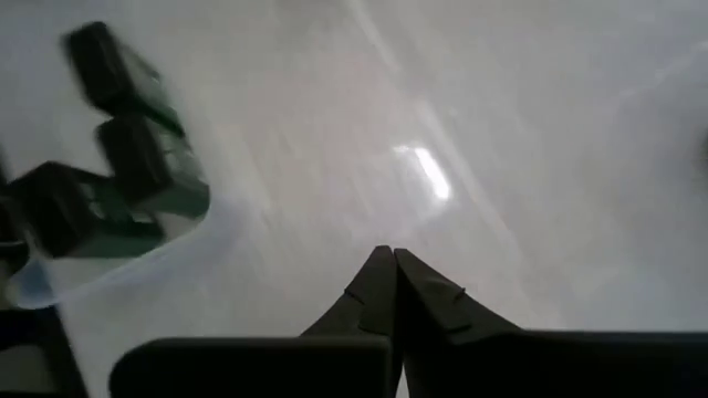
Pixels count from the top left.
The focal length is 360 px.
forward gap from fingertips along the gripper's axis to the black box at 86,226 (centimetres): 10.3
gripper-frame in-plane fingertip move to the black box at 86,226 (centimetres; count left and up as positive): +17.7, -3.5
